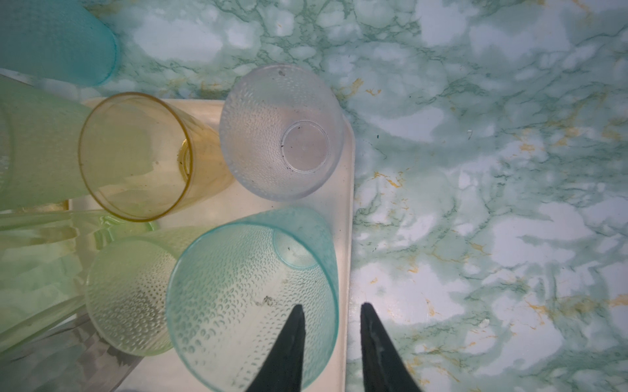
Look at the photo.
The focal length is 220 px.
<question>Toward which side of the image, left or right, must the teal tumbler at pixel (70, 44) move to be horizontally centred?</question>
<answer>right</answer>
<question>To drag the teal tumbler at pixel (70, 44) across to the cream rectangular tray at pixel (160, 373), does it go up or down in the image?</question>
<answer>down</answer>
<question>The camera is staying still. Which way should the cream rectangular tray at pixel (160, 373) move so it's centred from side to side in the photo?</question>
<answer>right</answer>
